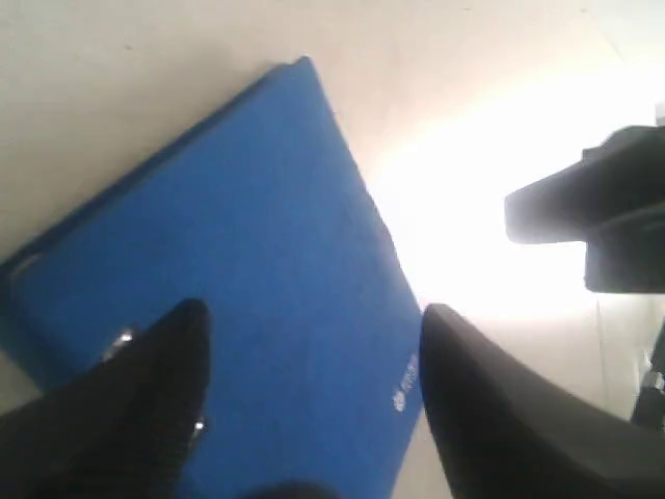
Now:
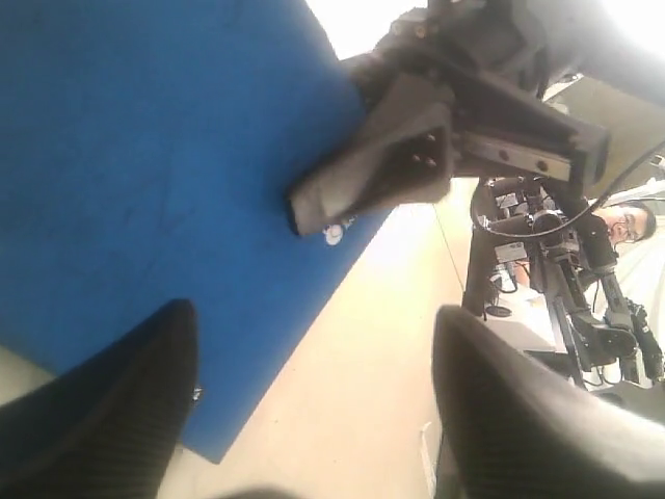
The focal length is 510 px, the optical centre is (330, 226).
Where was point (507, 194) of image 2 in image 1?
out of view
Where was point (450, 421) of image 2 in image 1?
on the gripper
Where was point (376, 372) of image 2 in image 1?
out of view
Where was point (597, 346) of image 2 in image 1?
out of view
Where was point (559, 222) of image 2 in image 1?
out of view
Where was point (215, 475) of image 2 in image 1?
out of view
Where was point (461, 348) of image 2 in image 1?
on the gripper
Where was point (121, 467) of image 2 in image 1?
on the gripper
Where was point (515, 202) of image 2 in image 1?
out of view
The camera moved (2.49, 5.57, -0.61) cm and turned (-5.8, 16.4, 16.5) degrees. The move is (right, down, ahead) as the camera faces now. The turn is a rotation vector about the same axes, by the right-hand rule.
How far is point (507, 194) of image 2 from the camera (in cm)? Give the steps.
Same point in image 1: out of view, so can't triangulate
Estimated depth ≈ 167.7 cm
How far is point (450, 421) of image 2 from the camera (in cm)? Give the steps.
Same point in image 1: it moves with the camera, so can't triangulate
Estimated depth ≈ 11.2 cm
